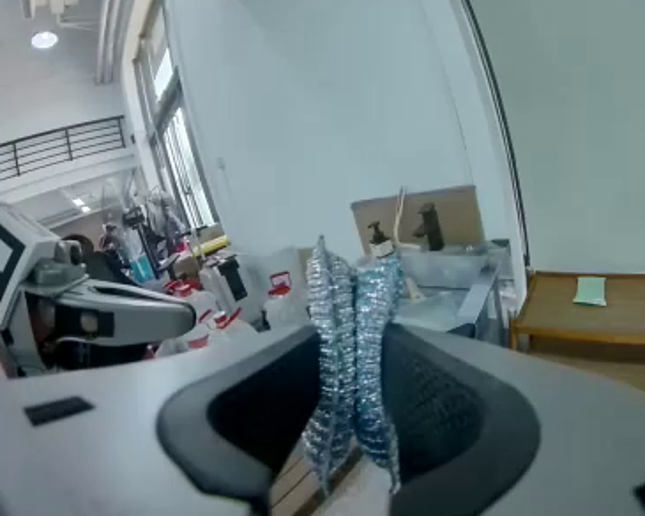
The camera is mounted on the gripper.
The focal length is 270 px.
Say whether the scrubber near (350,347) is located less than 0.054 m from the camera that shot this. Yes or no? No.
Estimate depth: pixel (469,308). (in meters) 0.591
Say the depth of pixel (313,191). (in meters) 1.472
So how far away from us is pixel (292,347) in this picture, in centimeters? 9.1
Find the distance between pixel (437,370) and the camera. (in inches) 2.9
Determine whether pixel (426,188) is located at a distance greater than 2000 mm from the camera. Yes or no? No.
